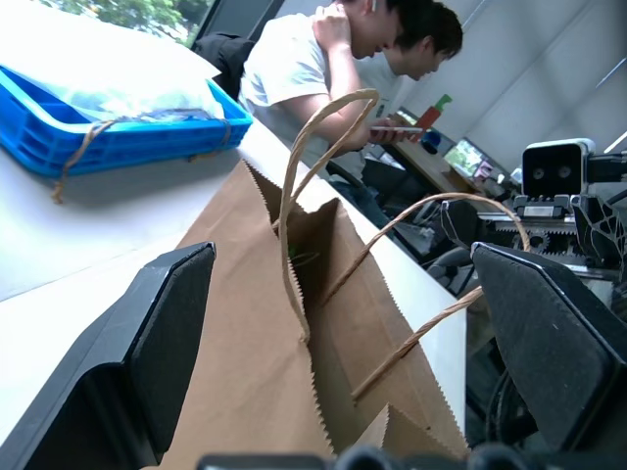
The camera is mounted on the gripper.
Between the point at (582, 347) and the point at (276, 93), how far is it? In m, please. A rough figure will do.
0.90 metres

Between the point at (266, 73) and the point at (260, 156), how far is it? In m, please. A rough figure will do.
0.32 metres

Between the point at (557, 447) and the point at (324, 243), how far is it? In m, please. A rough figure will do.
0.22 metres

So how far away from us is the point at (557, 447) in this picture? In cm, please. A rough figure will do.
7 centimetres

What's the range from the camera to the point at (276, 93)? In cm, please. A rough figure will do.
88 centimetres

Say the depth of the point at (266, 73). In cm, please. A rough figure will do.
89 centimetres

